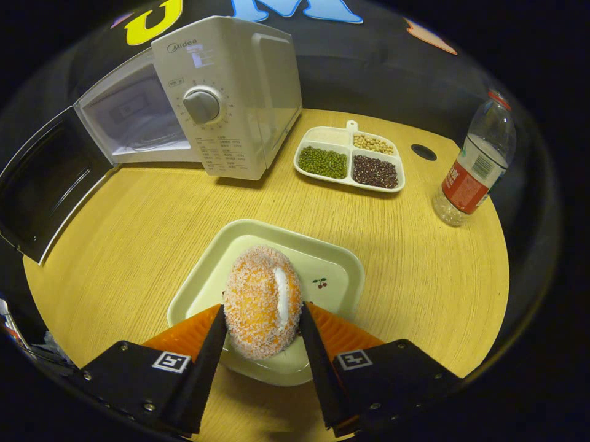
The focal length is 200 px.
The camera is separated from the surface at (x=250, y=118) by 165 mm.
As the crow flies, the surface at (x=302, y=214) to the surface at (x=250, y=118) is 131 mm.
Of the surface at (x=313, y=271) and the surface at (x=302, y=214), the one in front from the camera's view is the surface at (x=313, y=271).
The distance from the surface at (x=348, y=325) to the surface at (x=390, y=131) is 410 mm.
